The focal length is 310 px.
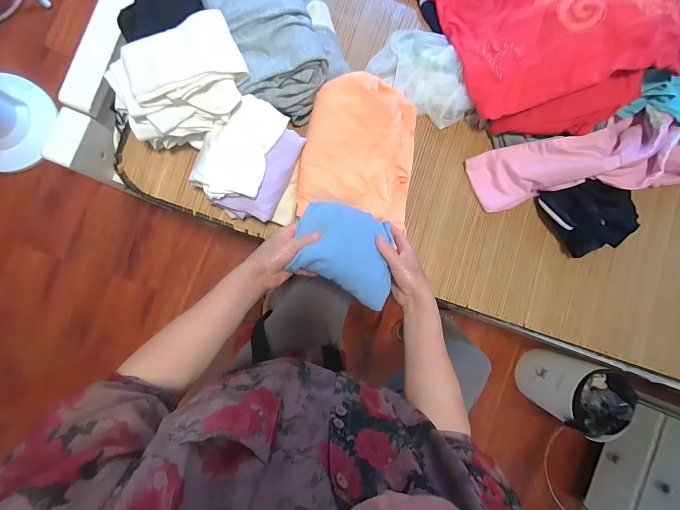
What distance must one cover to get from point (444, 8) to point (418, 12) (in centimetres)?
5.9

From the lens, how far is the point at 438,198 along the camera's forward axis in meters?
0.705

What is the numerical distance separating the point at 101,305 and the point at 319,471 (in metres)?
1.022

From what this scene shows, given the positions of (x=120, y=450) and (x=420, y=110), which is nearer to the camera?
(x=120, y=450)

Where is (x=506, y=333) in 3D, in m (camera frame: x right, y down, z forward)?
(0.613, 0.291, 1.146)

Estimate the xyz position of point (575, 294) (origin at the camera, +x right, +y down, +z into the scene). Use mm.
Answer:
(561, 93, 741)

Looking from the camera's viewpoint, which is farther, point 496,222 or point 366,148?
point 496,222

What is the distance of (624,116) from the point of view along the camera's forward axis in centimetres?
69.1

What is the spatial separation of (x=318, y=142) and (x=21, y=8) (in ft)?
3.698

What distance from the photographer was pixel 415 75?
2.181ft

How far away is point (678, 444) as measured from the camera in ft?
3.052

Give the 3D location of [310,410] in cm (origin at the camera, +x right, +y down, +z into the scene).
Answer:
(-3.2, 16.8, 33.5)

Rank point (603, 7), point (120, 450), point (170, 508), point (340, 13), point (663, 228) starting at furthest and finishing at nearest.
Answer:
point (663, 228)
point (340, 13)
point (603, 7)
point (120, 450)
point (170, 508)

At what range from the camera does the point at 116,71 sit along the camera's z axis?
49.5cm

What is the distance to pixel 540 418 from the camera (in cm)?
113.6

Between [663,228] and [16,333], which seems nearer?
[663,228]

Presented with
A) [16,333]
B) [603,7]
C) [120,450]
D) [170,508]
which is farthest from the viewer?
[16,333]

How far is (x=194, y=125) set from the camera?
0.550 meters

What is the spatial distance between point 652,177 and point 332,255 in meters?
0.742

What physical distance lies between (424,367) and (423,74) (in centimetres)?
59.1

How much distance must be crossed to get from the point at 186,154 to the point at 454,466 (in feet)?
2.191

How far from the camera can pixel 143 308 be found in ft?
3.295

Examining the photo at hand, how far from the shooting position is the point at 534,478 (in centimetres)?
116.8
